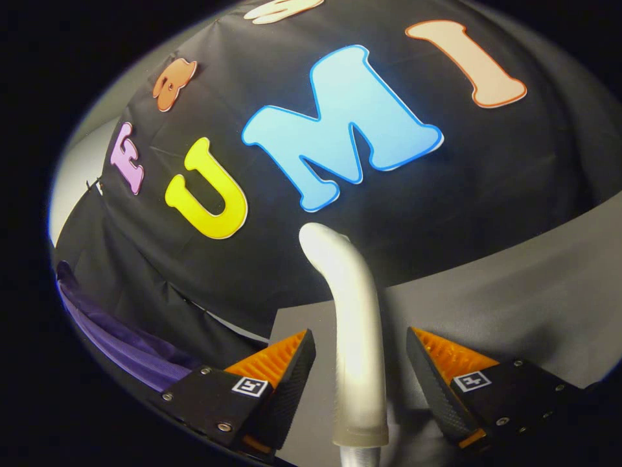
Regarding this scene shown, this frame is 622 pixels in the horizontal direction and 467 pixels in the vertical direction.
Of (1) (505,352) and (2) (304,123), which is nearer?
(1) (505,352)

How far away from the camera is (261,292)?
2.345 feet

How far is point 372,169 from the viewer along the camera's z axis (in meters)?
0.38

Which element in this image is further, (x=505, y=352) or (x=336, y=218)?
(x=336, y=218)

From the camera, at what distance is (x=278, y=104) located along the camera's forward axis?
0.35 meters

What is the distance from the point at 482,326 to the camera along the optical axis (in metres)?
0.10

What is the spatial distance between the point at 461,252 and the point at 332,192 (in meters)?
0.35

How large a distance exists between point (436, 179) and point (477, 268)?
0.29m

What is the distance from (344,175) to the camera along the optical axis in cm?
40.9

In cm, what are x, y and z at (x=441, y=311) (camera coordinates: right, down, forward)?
(10.1, 7.2, 13.5)

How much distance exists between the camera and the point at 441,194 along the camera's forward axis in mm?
363

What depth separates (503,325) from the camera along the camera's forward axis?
0.09 metres

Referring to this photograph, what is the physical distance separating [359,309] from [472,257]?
17.62 inches

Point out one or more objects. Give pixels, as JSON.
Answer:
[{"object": "purple garment", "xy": [129, 343]}, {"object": "grey tabletop", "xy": [551, 286]}]

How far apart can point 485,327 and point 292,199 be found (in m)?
0.44

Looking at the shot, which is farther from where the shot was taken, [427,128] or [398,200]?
[398,200]

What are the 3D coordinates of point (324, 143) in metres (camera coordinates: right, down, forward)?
(0.018, -0.201, 0.379)

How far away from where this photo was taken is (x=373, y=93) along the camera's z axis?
0.29 metres
